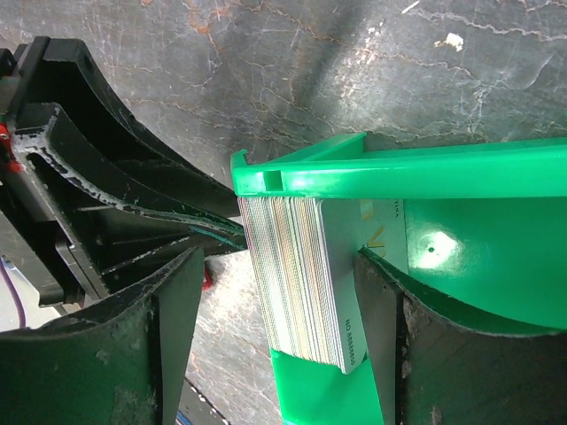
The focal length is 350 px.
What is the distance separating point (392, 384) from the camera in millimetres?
99

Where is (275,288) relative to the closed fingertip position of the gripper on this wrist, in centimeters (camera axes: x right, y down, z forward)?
(-0.1, 1.4, -0.4)

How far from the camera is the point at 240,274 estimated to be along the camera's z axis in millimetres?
253

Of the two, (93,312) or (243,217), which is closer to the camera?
(93,312)

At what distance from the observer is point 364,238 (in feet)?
0.478

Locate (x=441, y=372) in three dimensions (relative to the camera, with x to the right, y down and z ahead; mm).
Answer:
(32, 32, 68)

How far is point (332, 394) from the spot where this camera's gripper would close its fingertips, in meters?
0.069

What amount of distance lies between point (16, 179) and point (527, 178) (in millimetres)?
160

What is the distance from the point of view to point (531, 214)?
0.145m

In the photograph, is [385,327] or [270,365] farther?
[270,365]

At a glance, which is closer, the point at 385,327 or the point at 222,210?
the point at 385,327

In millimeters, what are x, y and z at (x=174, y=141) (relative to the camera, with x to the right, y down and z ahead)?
(-76, -51, 243)

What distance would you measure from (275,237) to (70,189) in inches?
3.09

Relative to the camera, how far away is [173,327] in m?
0.107

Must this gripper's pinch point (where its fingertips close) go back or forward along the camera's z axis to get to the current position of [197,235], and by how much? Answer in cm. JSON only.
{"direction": "forward", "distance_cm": 2.9}

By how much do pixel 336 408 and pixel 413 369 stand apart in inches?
3.30

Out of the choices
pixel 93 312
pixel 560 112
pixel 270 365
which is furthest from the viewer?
pixel 270 365

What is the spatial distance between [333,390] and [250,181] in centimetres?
10.4

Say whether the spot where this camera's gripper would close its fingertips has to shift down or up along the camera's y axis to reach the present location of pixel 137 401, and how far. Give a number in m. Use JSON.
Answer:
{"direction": "down", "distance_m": 0.027}

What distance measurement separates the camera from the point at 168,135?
0.798 ft

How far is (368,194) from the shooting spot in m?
0.105

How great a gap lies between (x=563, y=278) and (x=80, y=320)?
0.180 meters

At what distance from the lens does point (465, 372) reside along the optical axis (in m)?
0.060

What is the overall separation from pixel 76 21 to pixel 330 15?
203 mm

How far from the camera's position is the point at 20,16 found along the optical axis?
0.939 feet

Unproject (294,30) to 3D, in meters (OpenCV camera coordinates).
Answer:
(0.006, -0.092, 0.172)

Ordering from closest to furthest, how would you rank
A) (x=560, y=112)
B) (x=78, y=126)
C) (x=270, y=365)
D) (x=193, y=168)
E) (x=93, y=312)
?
(x=93, y=312) < (x=560, y=112) < (x=78, y=126) < (x=193, y=168) < (x=270, y=365)
